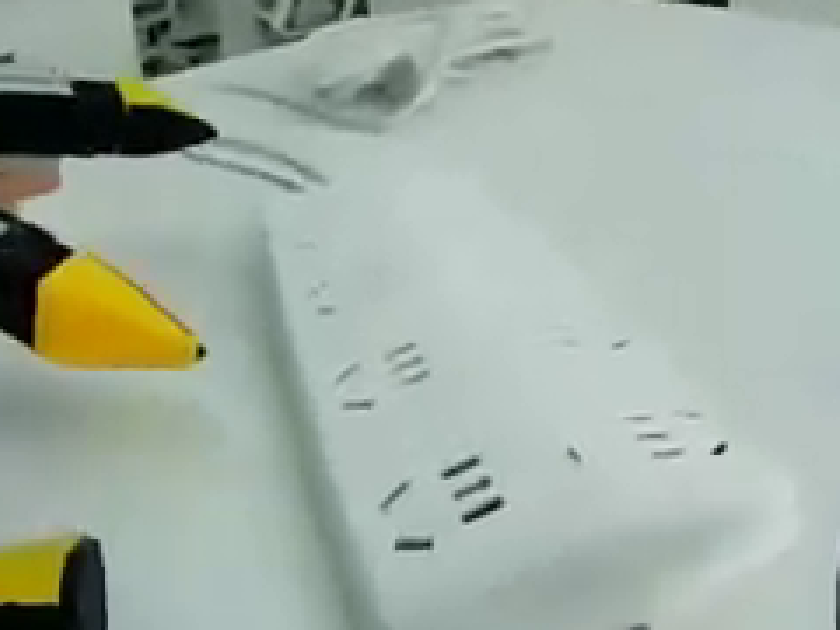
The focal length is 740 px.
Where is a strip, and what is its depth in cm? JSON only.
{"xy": [498, 407], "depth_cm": 16.4}
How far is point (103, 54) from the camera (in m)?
1.940
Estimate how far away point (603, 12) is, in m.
0.893
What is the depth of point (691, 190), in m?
0.353
